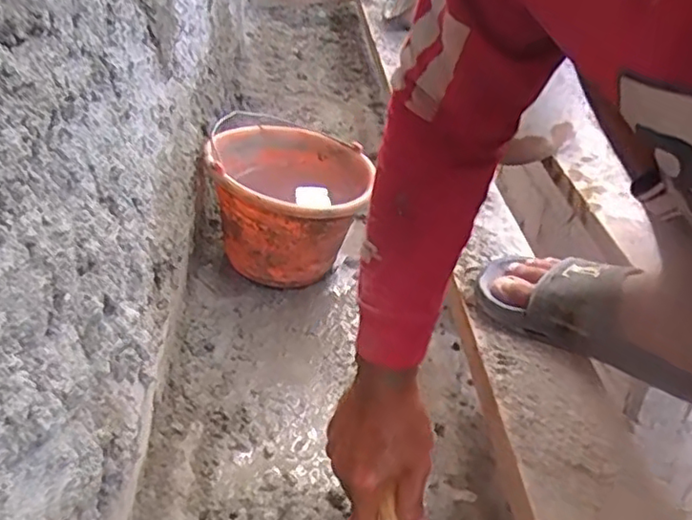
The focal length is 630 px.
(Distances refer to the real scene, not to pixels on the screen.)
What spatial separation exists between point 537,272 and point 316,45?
128.9 cm

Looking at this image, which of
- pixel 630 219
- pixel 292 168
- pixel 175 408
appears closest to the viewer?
pixel 175 408

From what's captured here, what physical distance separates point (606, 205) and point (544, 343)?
299 mm

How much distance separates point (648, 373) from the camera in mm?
581

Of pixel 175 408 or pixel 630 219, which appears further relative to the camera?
pixel 630 219

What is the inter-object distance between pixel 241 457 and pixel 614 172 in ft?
1.997

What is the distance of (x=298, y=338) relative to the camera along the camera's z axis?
2.627 feet

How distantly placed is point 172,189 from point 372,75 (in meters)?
1.034

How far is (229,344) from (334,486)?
233 mm

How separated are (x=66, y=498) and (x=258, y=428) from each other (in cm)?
31.5

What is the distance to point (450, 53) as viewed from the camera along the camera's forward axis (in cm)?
37.1

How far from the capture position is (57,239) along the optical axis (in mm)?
363

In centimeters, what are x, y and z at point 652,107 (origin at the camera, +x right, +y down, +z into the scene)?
(11.2, -5.6, 23.6)

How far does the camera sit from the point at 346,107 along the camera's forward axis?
1427 mm

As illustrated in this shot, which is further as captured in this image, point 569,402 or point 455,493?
point 455,493

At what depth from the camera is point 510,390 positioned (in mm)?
550

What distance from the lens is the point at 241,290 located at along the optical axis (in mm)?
852

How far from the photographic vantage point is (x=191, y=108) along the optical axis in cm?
82.5

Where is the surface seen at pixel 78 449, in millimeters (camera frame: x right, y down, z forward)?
(-171, 121, 396)

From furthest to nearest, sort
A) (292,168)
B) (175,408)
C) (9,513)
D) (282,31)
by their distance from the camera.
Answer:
1. (282,31)
2. (292,168)
3. (175,408)
4. (9,513)

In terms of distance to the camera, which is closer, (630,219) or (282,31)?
(630,219)

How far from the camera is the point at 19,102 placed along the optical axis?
13.11 inches

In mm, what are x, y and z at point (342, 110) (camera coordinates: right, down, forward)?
(-9, -336, 1417)
